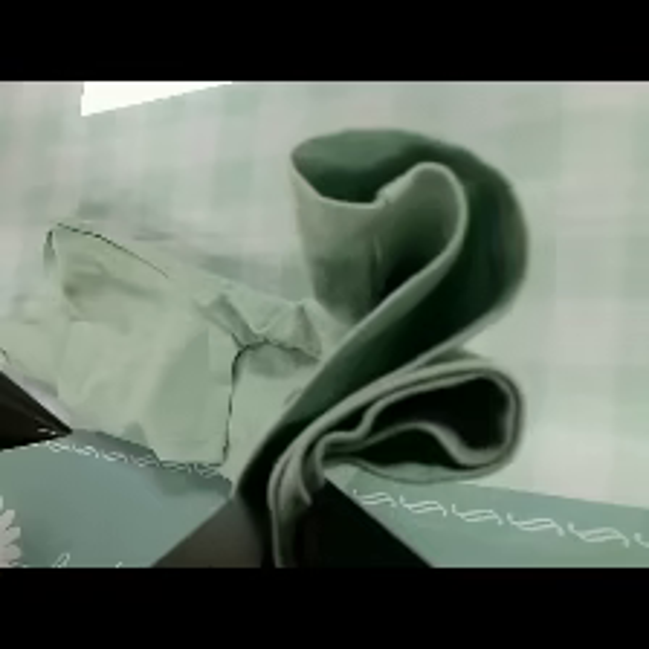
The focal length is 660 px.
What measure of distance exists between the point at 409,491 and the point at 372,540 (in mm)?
295

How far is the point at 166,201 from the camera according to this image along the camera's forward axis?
0.569 metres

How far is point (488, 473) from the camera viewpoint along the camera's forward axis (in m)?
0.406

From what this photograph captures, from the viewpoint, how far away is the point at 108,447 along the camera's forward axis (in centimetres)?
56.8

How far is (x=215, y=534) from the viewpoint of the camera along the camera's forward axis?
0.476 ft

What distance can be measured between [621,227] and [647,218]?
13 millimetres

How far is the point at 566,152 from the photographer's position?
0.406 metres

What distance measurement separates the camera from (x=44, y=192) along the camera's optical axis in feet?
2.131

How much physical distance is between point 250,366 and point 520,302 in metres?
0.197

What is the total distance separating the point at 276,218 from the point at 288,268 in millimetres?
42

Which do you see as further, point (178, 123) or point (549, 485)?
point (178, 123)

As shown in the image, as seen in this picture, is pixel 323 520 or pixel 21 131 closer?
pixel 323 520

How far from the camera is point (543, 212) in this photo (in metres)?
0.408

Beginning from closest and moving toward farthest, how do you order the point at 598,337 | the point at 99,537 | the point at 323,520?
the point at 323,520
the point at 598,337
the point at 99,537

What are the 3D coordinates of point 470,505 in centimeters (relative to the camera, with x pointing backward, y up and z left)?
(-40.8, -8.9, -11.6)

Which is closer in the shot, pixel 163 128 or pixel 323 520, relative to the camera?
pixel 323 520

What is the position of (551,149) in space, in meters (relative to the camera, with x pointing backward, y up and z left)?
(-0.410, 0.131, -0.167)

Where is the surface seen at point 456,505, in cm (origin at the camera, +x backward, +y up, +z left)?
(-41.2, -9.0, -10.9)

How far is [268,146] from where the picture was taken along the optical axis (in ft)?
1.708

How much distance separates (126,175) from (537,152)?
1.155 feet

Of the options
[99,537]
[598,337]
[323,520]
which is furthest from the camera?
[99,537]

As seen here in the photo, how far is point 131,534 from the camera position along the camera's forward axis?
1.790 ft

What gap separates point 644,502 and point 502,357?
110 mm
